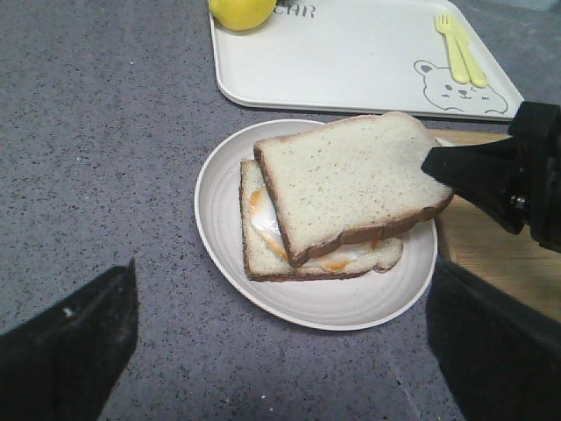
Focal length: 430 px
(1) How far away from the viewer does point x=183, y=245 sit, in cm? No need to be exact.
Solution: 32 centimeters
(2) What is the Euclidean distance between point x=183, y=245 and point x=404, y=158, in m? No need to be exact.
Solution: 0.18 meters
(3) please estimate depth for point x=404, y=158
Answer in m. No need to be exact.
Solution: 0.34 meters
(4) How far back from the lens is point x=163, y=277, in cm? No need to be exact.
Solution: 31 centimeters
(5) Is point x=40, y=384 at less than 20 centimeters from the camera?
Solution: Yep
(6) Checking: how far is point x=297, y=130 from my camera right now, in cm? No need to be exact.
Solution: 40 centimeters
